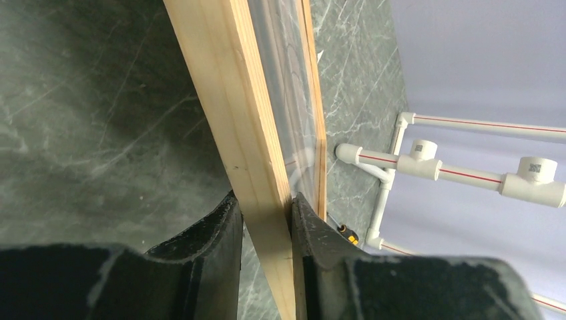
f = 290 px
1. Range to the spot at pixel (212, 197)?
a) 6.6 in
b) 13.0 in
b
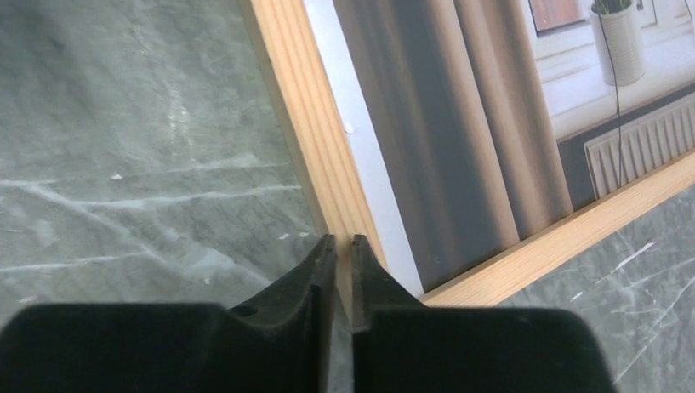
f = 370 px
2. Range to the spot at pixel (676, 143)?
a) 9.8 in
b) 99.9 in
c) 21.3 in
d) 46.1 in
a
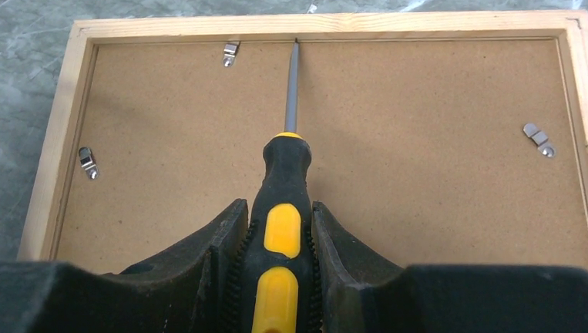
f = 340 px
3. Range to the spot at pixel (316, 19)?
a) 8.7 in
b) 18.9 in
a
